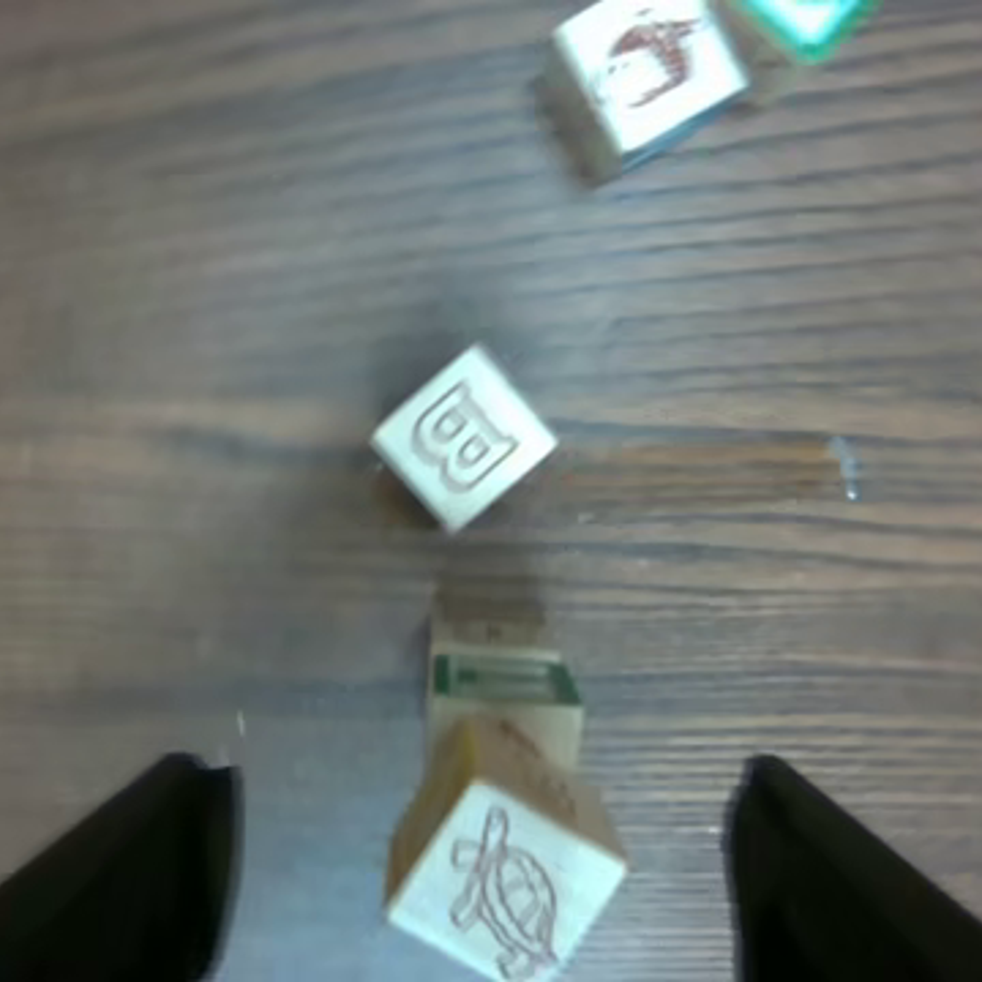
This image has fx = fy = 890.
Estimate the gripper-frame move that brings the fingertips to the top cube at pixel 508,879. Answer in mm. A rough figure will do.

right by 10, then down by 47, then forward by 30

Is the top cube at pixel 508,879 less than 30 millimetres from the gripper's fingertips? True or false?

false

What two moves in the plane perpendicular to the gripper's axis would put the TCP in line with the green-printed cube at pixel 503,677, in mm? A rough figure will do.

right by 11, then down by 41

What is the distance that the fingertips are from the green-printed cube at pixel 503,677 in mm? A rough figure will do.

86

